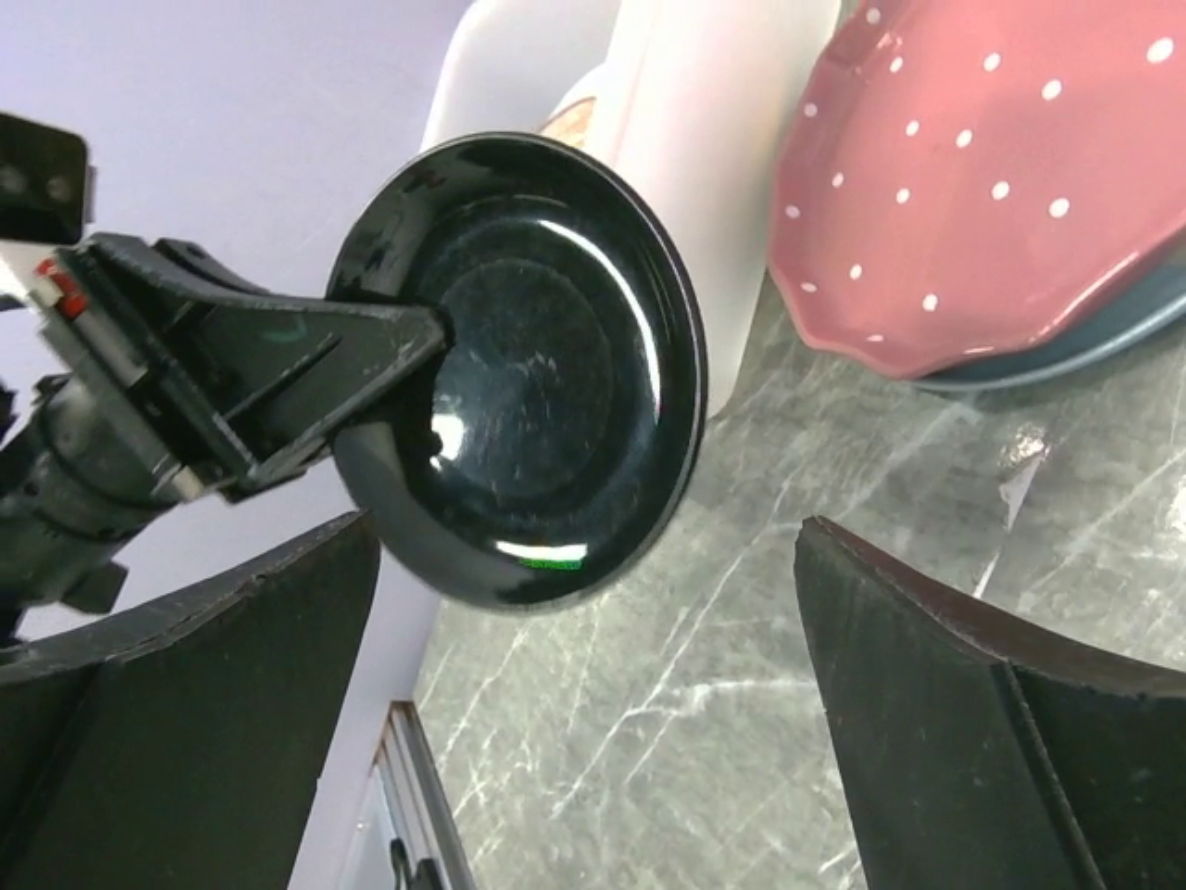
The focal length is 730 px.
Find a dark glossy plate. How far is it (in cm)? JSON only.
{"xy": [521, 468], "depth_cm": 24.1}
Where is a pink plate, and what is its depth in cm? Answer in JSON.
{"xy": [983, 165], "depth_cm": 26.7}
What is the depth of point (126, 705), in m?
0.073
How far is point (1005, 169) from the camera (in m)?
0.258
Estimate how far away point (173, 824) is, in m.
0.082
